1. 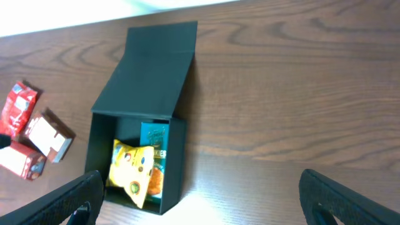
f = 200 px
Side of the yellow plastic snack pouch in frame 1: left.
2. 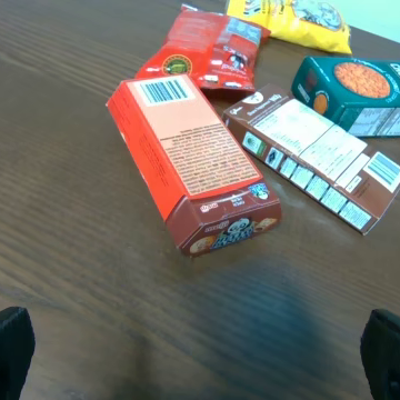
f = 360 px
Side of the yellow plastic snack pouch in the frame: right.
